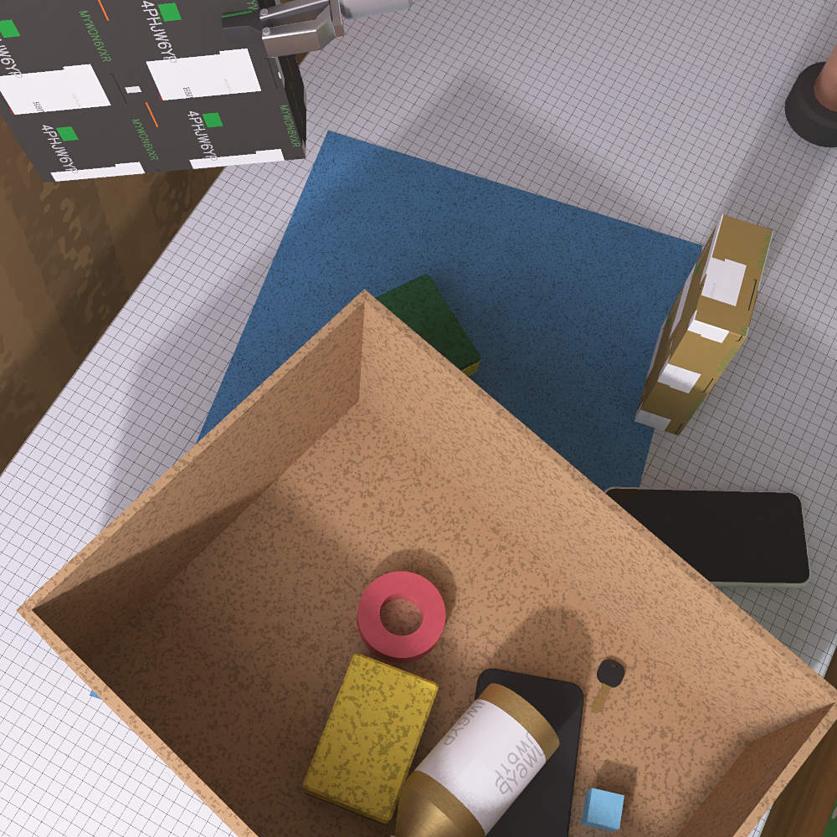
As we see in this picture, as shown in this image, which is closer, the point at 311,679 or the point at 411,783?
the point at 411,783

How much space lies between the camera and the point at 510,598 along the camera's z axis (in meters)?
0.936

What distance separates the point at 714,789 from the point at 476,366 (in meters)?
0.361

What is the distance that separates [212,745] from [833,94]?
0.738 m

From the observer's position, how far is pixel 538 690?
902mm

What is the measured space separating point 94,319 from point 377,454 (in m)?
0.596

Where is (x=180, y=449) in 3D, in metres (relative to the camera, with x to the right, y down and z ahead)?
(-0.183, 0.024, 0.967)

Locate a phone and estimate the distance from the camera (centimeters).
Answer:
[727, 532], 96.1 centimeters

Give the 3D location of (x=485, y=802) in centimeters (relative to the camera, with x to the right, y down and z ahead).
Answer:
(4.3, 24.8, 81.0)

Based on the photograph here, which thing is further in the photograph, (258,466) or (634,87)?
(634,87)

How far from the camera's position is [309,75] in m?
1.110

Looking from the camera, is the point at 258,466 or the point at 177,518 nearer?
the point at 177,518

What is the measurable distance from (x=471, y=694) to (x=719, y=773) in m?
0.185

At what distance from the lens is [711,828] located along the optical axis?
790 mm

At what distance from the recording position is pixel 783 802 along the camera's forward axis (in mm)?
1497

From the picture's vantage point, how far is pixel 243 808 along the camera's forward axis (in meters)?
0.866

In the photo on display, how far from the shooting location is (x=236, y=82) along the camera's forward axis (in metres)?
0.823

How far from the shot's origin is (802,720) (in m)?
0.799
